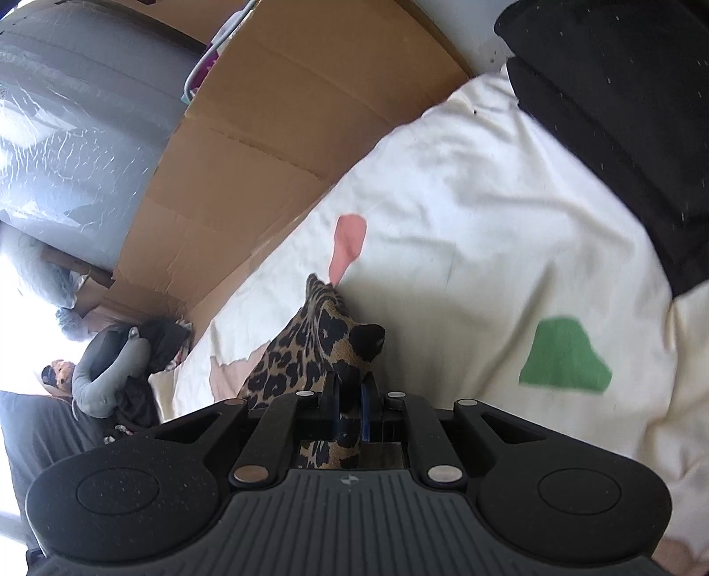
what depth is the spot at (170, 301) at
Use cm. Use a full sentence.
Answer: In camera coordinates, the spot at (170, 301) has a depth of 72.6 cm.
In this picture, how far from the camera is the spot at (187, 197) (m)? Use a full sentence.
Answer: Along the camera's viewing axis, the spot at (187, 197) is 0.424 m out.
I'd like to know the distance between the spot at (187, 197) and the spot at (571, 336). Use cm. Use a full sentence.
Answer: The spot at (187, 197) and the spot at (571, 336) sit about 48.7 cm from each other.
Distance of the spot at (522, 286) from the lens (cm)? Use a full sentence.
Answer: The distance from the camera to the spot at (522, 286) is 17.2 cm.
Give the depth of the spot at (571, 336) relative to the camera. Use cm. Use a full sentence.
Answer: The camera sees the spot at (571, 336) at a depth of 14.3 cm.
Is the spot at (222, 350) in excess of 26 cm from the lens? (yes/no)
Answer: Yes.
